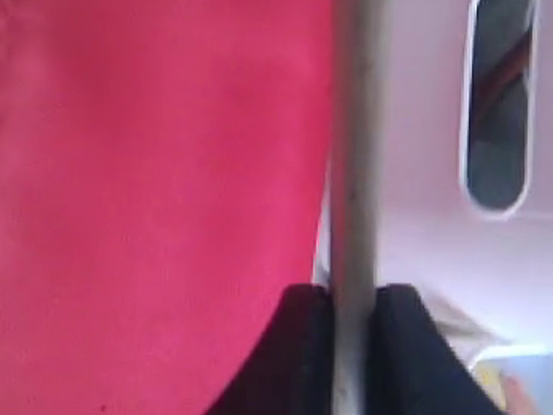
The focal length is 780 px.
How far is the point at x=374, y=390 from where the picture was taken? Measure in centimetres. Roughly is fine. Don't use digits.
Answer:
Eleven centimetres
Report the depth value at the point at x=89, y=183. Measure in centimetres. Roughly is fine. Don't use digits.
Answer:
Twenty-seven centimetres
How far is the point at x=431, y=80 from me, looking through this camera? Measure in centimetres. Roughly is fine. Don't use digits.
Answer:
Twenty-seven centimetres
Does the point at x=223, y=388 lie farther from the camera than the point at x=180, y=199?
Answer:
No
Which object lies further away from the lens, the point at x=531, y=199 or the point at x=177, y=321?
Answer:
The point at x=177, y=321
